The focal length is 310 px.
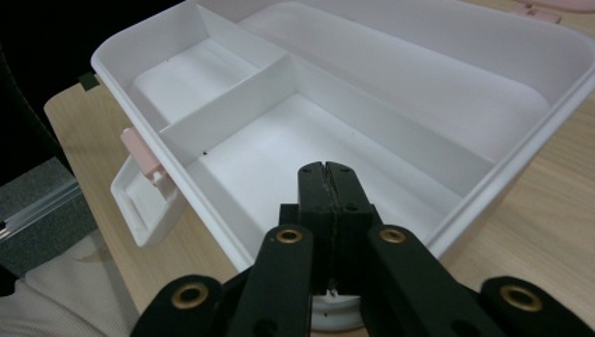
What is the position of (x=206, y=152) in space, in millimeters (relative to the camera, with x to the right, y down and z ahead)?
(-43, -8, 147)

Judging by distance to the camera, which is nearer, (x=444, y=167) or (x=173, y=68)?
(x=444, y=167)

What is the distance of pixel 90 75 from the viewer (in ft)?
1.429

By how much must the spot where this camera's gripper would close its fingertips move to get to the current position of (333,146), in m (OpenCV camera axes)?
(0.006, -0.016, 0.016)

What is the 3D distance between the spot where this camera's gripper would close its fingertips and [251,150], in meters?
0.043

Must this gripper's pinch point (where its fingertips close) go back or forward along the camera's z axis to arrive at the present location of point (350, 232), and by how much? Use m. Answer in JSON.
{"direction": "back", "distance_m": 0.041}

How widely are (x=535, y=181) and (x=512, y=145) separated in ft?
0.520

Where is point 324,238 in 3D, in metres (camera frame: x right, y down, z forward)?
(0.007, 0.017, 0.073)

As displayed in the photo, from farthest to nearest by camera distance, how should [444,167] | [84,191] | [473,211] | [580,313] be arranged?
[84,191] > [580,313] > [444,167] > [473,211]

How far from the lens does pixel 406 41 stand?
179 mm

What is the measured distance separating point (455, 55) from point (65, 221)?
1333 mm

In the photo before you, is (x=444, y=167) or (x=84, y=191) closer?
(x=444, y=167)

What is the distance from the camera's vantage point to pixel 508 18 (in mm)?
136

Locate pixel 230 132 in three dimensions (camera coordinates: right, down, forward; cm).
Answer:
(-3.3, -1.8, 15.1)

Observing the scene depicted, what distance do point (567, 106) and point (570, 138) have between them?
0.216 metres

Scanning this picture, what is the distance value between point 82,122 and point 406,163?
1.296 feet

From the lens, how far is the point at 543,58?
0.133 meters

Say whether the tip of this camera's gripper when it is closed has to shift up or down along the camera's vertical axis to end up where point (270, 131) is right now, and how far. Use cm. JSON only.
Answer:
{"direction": "up", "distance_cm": 2.5}

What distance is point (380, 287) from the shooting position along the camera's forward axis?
0.203 feet

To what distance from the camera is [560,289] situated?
0.181m

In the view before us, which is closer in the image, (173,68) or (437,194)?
(437,194)

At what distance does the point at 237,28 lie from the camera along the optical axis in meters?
0.185

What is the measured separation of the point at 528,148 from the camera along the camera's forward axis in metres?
0.078

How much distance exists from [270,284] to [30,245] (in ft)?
4.541

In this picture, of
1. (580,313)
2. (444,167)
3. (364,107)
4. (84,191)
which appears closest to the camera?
(444,167)

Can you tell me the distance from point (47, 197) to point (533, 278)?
4.908 ft

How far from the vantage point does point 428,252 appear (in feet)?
0.204
